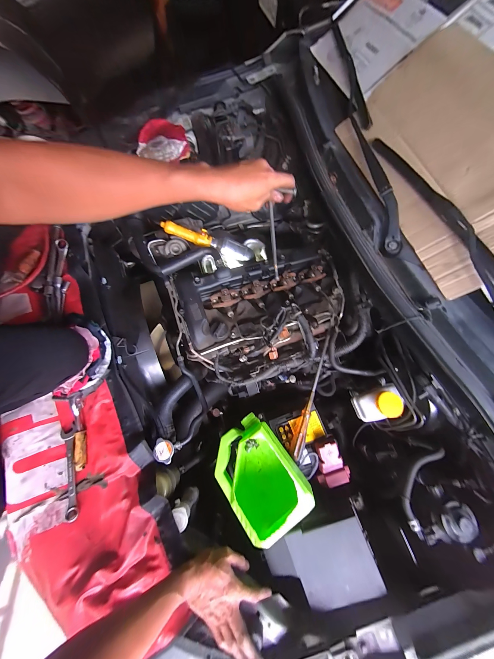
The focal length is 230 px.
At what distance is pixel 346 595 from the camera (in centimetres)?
42.8

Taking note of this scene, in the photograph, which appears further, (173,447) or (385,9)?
(385,9)

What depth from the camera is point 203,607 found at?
0.412 metres

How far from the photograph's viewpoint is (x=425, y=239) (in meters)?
0.520

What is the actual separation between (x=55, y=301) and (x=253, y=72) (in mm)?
1035

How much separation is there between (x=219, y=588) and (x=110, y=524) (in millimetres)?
263

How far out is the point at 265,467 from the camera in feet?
1.817

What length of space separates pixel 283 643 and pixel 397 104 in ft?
4.020

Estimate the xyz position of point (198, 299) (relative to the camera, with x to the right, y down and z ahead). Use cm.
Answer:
(-13.9, -8.6, 64.3)

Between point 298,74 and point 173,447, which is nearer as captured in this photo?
point 173,447

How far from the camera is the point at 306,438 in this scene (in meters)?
0.570

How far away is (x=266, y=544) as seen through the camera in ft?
1.395

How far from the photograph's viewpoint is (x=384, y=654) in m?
0.391

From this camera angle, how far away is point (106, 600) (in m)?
0.430

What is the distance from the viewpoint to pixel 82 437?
1.772ft

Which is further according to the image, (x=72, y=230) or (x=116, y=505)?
(x=72, y=230)

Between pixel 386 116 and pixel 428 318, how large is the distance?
0.574 m

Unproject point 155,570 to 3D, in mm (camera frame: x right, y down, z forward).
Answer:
(-182, 481, 450)

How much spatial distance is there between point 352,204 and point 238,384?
565mm

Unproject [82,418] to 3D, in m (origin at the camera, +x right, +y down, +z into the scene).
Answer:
(-0.401, 0.217, 0.550)

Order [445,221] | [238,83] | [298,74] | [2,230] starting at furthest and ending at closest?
1. [2,230]
2. [238,83]
3. [298,74]
4. [445,221]

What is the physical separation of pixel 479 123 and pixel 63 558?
126.7 cm

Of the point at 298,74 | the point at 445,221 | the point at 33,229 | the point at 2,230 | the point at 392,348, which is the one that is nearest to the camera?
the point at 445,221
